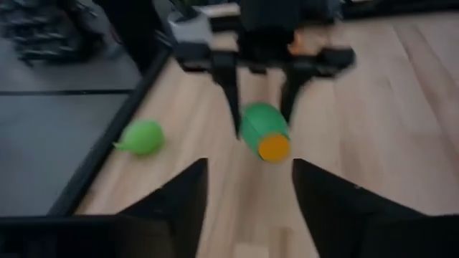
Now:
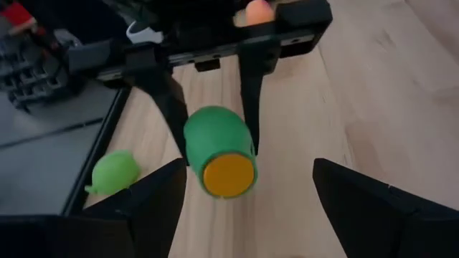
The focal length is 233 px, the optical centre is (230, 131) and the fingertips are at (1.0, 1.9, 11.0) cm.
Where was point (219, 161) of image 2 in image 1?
[271, 140]
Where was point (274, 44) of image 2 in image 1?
[314, 70]
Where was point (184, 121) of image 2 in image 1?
[238, 110]
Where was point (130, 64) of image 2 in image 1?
[216, 61]
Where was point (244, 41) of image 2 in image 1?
[294, 64]
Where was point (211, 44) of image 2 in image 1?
[268, 58]
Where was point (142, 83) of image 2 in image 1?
[219, 75]
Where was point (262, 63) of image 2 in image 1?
[303, 80]
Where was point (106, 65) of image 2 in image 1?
[197, 57]
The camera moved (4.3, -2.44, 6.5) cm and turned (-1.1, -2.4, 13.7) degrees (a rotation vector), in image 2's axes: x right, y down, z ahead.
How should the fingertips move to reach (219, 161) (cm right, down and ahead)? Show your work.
In image 1: (271, 140)
Lens distortion: small
Without the rotation = (271, 140) rotated by (1.1, 2.4, -13.7) degrees = (281, 124)
Shift in x = 281 - 219 = 62 px
Pixels from centre = 281 - 230 = 51 px
Depth = (focal length * move right - pixels from centre * move ahead) / shift = (233 * 4.3 - 51 * 6.5) / 62 = (1001.9 - 331.5) / 62 = 670.4 / 62 = 10.8 cm
Right of the camera = (x - centre x) * depth / focal length = (219 - 230) * 10.8 / 233 = -0.5 cm
Down from the camera = (y - centre y) * depth / focal length = (161 - 131) * 10.8 / 233 = 1.4 cm
Offset = (right, down, depth) - fingertips = (-0.5, 1.4, 10.8) - (1.0, 1.9, 11.0) = (-1.5, -0.5, -0.2) cm
Between the fingers? yes
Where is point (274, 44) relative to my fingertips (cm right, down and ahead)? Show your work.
In image 1: (314, 70)
Lens distortion: small
Without the rotation = (314, 70) rotated by (1.1, 2.4, -13.7) degrees = (308, 45)
Shift in x = 308 - 274 = 34 px
Pixels from centre = 308 - 230 = 78 px
Depth = (focal length * move right - pixels from centre * move ahead) / shift = (233 * 4.3 - 78 * 6.5) / 34 = (1001.9 - 507) / 34 = 494.9 / 34 = 14.6 cm
Right of the camera = (x - centre x) * depth / focal length = (274 - 230) * 14.6 / 233 = 2.8 cm
Down from the camera = (y - centre y) * depth / focal length = (44 - 131) * 14.6 / 233 = -5.5 cm
Offset = (right, down, depth) - fingertips = (2.8, -5.5, 14.6) - (1.0, 1.9, 11.0) = (1.8, -7.4, 3.6) cm
Between the fingers? no
